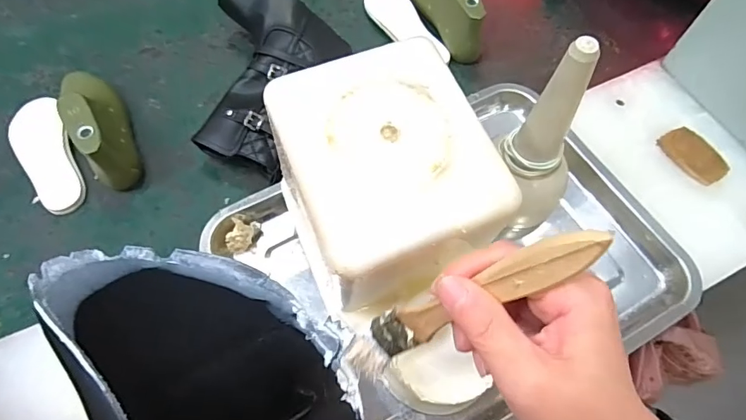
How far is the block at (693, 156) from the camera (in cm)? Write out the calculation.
Edge pixels: (668, 131), (719, 180)
Real size parallel to the image plane ≈ 7.7 cm
Size in pixels = sqrt((719 - 668)^2 + (180 - 131)^2) = 71 px
Focal length ≈ 450 px
Distance = focal length * real size / size in pixels = 450 * 7.7 / 71 = 48.8 cm
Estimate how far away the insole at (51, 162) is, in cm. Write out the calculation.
Edge pixels: (27, 102), (65, 214)
Real size parallel to the image plane ≈ 14.0 cm
Size in pixels = sqrt((65 - 27)^2 + (214 - 102)^2) = 118 px
Distance = focal length * real size / size in pixels = 450 * 14.0 / 118 = 53.4 cm
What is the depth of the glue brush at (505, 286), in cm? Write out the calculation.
Edge pixels: (349, 359), (607, 231)
Real size parallel to the image plane ≈ 13.0 cm
Size in pixels = sqrt((607 - 349)^2 + (359 - 231)^2) = 288 px
Distance = focal length * real size / size in pixels = 450 * 13.0 / 288 = 20.3 cm
